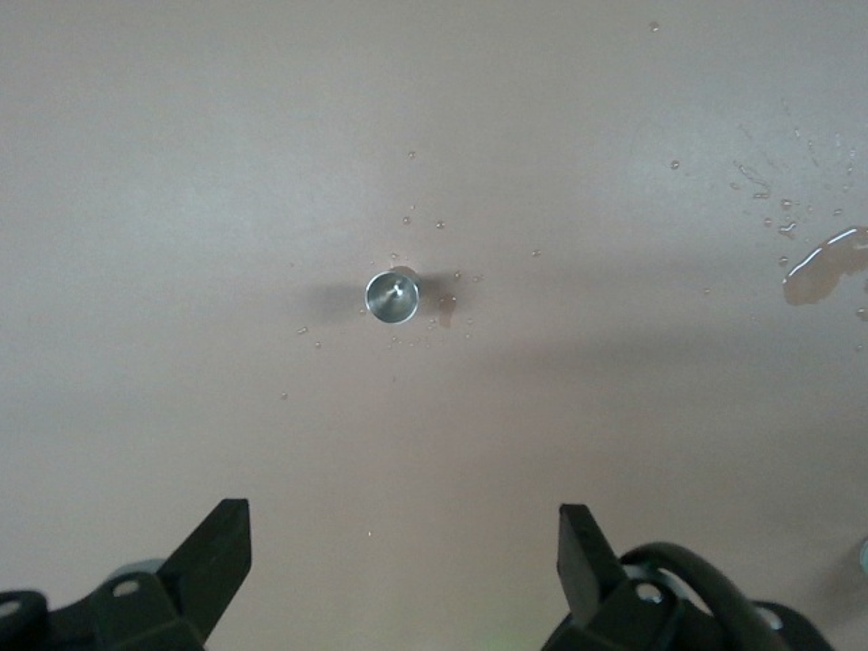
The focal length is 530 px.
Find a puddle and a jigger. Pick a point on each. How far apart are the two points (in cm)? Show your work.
Puddle: pixel (821, 265), depth ≈ 59.0 cm
Jigger: pixel (391, 297), depth ≈ 49.4 cm
Gap across the image ≈ 48.0 cm
Depth gap = 59.0 - 49.4 = 9.6 cm
Distance = √(gap across the image² + depth gap²) = √(48.0² + 9.6²) = 49.0 cm
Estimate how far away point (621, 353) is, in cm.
60.7
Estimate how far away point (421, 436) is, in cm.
62.4
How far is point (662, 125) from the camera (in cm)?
56.1
